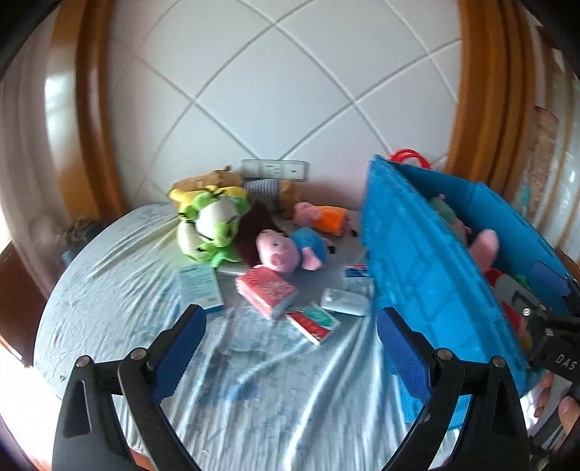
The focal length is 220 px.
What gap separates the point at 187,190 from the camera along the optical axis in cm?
73.8

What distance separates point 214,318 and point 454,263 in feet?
1.545

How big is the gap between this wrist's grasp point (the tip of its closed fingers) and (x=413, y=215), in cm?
27.1

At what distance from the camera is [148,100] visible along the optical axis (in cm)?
63.1

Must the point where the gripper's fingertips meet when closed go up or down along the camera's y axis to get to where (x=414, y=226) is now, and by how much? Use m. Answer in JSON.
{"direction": "up", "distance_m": 0.063}

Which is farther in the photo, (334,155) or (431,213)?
(334,155)

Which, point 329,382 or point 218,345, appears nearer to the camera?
point 329,382

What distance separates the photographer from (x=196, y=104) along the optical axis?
673mm

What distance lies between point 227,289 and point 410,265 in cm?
42.3

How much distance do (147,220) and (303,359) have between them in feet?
2.619

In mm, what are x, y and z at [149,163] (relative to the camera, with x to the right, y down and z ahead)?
(-630, -366, 807)

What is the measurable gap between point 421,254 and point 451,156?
2.406 ft

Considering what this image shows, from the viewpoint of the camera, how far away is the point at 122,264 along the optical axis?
57.6 cm

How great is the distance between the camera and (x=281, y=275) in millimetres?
535

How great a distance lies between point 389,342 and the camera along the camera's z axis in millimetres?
94

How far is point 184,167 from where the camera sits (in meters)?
0.832

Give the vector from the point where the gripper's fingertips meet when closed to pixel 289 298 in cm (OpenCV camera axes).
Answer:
(-0.1, 8.0, 34.4)

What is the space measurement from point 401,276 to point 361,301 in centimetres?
19.2

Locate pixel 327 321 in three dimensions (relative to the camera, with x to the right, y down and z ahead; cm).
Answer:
(8.3, 16.5, 45.5)

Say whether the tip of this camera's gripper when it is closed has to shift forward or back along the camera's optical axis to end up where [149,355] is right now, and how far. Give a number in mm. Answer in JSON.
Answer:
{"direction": "back", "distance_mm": 64}

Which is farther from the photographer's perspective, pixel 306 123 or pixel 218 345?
pixel 306 123

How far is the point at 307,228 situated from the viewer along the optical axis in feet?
1.970

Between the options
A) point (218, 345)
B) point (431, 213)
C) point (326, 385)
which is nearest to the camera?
point (431, 213)

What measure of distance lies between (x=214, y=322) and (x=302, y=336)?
19.8cm

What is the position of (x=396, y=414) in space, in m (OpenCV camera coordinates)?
(0.202, 0.320, 0.295)

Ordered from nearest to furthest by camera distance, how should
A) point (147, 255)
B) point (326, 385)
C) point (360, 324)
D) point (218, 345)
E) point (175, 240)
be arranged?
point (326, 385)
point (218, 345)
point (360, 324)
point (147, 255)
point (175, 240)

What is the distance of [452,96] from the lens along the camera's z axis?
0.587 m
